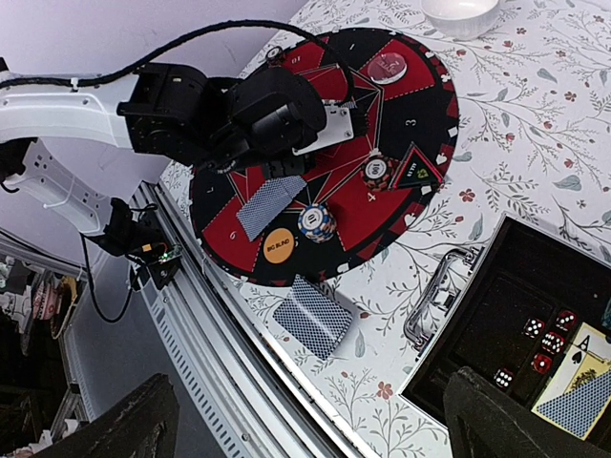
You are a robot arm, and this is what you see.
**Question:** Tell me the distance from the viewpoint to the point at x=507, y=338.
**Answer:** 253 mm

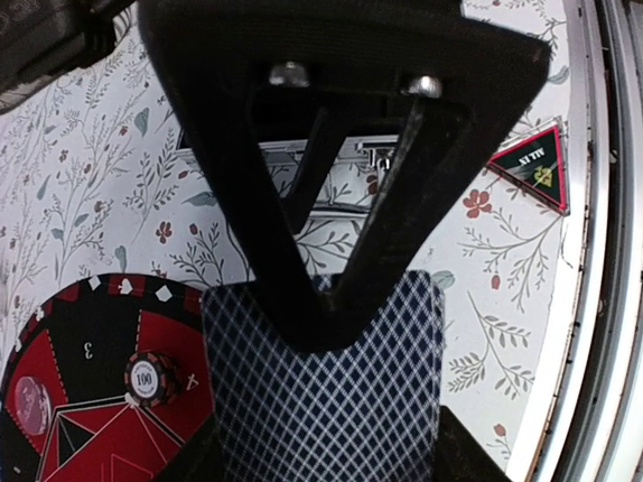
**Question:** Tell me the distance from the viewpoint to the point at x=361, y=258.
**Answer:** 75 mm

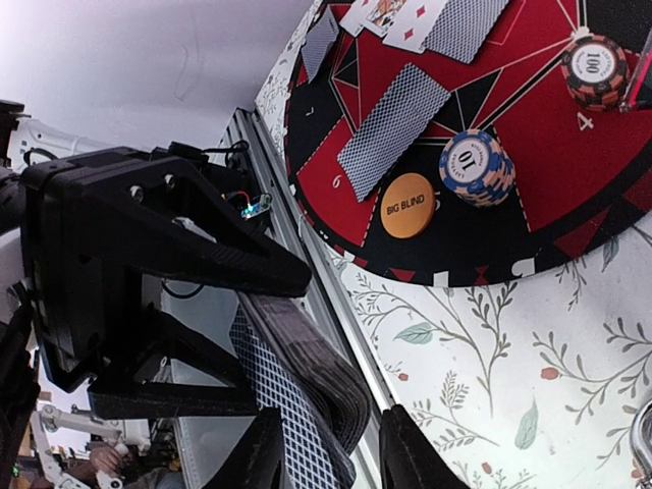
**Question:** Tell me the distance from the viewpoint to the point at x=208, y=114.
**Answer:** 605 mm

